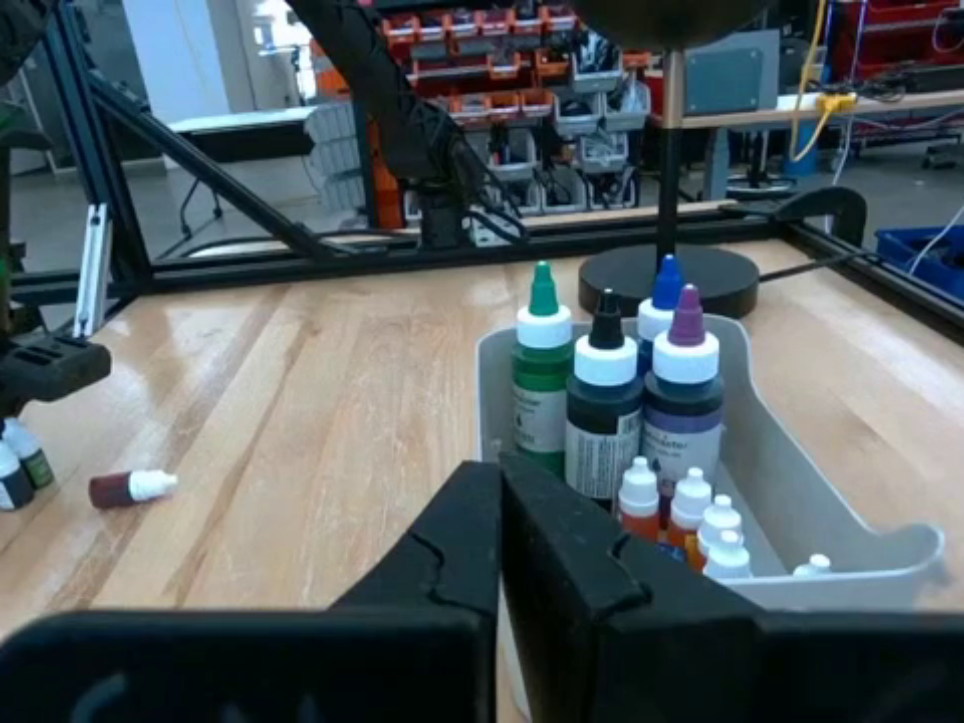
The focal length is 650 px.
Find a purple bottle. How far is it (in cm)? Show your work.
Position in the image: (681, 382)
Endpoints: (679, 479), (689, 287)
Size in the image = √((689 − 679)² + (479 − 287)²) = 192 px
Actual size ≈ 8.6 cm
Depth = focal length × actual size ÷ size in the image = 650 × 8.6 ÷ 192 = 29.1 cm
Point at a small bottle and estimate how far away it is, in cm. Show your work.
Position in the image: (21, 440)
Endpoints: (6, 418), (48, 482)
Size in the image = √((48 − 6)² + (482 − 418)²) = 77 px
Actual size ≈ 4.7 cm
Depth = focal length × actual size ÷ size in the image = 650 × 4.7 ÷ 77 = 39.7 cm
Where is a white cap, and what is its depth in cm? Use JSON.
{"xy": [732, 559], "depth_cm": 24.6}
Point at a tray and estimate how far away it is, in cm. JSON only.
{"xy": [892, 583], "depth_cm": 18.6}
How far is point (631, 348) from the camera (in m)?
0.285
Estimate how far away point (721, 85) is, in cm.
193.7
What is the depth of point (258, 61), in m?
4.443
